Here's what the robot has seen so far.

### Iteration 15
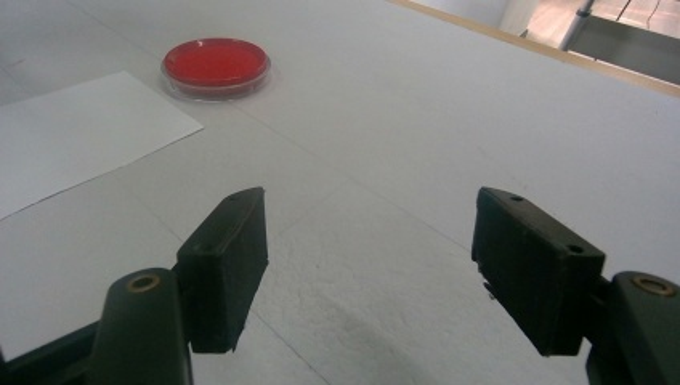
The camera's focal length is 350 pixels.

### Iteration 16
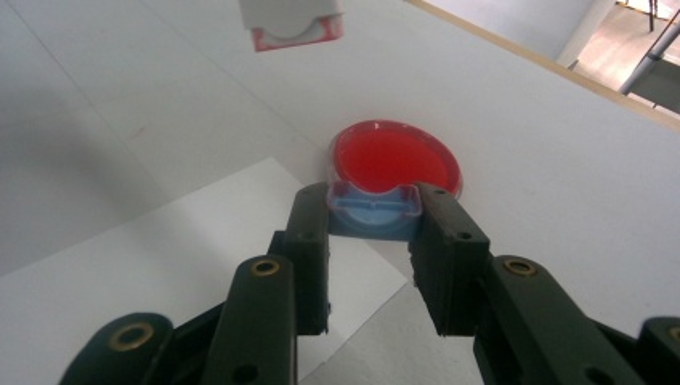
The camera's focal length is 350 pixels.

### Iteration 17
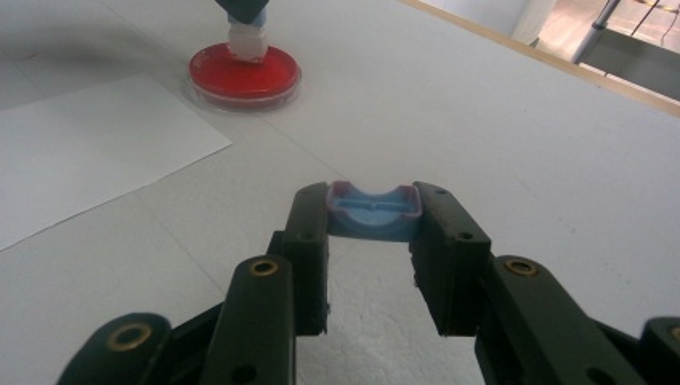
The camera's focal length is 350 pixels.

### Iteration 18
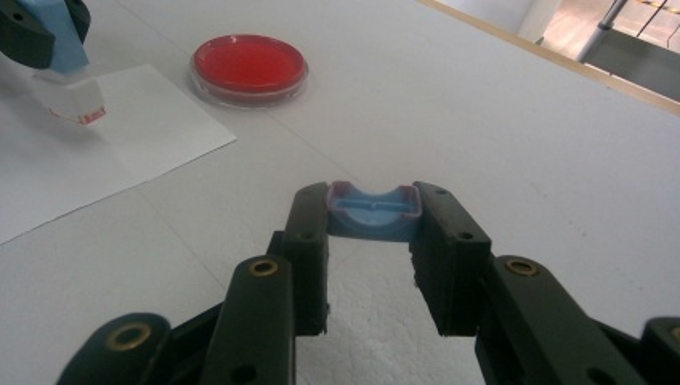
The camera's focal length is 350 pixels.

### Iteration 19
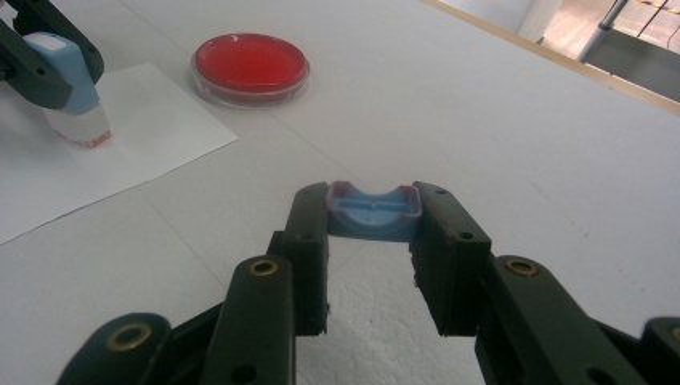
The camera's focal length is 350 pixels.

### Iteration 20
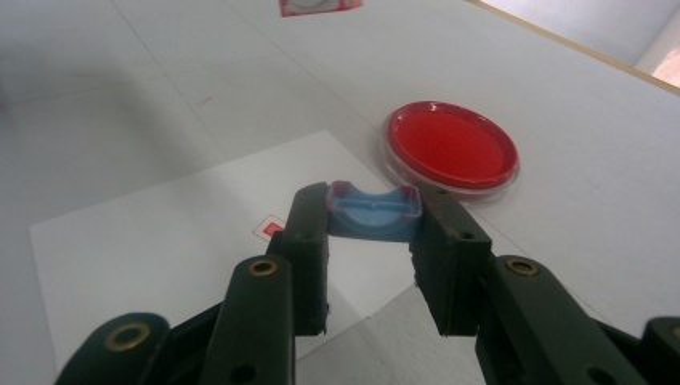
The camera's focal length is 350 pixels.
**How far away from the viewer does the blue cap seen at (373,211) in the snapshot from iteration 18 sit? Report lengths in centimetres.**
roughly 8.2 centimeters

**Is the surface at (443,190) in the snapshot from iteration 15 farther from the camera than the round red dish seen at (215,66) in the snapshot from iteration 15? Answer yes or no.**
no

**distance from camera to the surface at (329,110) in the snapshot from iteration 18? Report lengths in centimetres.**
roughly 24.1 centimeters

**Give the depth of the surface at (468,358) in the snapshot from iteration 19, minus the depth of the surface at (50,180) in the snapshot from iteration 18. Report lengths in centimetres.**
-2.8 centimeters

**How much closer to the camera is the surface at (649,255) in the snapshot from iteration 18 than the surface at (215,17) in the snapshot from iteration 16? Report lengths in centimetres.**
13.1 centimeters

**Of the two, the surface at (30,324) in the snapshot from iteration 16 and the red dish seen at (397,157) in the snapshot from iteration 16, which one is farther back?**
the red dish seen at (397,157) in the snapshot from iteration 16

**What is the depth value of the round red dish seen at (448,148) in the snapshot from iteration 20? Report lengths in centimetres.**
roughly 19.6 centimeters

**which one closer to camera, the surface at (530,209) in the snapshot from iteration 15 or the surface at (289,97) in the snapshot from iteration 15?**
the surface at (530,209) in the snapshot from iteration 15

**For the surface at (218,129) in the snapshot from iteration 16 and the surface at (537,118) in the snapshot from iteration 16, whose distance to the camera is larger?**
the surface at (537,118) in the snapshot from iteration 16

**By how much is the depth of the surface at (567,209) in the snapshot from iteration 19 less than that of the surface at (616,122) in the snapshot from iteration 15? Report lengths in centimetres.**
7.0 centimeters

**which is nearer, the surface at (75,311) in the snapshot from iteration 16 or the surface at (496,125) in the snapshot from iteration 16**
the surface at (75,311) in the snapshot from iteration 16

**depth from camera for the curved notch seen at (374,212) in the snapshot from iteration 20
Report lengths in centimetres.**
roughly 8.2 centimeters

